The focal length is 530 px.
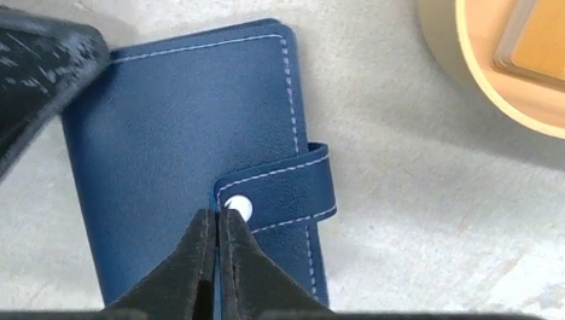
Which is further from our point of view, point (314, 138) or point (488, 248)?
point (488, 248)

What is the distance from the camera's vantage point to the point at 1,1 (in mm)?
158

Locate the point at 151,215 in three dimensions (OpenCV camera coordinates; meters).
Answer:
(-0.043, 0.018, 0.166)

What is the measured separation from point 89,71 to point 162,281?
8.0 cm

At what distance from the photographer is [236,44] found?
0.500 ft

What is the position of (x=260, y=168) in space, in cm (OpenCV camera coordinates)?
(-0.7, 0.3, 15.7)

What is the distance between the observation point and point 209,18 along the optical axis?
0.166 m

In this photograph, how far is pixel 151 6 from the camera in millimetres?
163

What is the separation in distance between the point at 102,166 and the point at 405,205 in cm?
10.7

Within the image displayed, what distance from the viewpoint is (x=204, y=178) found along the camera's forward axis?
0.162 metres

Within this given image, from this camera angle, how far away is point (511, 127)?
0.186 m

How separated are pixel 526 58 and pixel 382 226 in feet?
0.239

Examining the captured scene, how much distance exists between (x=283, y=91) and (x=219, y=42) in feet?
0.077

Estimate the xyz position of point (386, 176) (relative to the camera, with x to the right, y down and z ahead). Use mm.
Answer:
(36, 6, 189)

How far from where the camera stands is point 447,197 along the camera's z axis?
194 millimetres

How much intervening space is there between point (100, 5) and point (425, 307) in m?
0.162

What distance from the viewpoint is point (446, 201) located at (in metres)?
0.194

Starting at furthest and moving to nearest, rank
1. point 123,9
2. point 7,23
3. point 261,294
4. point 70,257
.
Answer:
1. point 70,257
2. point 123,9
3. point 7,23
4. point 261,294

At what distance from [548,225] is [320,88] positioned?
0.099 meters

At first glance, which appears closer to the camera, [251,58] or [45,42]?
[45,42]

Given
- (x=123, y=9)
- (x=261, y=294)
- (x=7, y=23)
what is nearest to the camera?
(x=261, y=294)

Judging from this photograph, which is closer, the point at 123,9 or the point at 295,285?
the point at 295,285

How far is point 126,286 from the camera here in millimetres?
172
